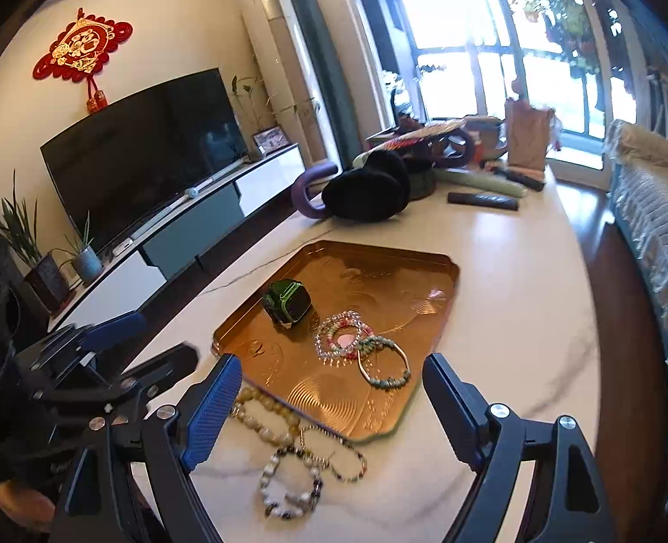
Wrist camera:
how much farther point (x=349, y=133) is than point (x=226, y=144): 60.9 centimetres
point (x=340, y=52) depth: 159.6 centimetres
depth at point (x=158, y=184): 109.3 centimetres
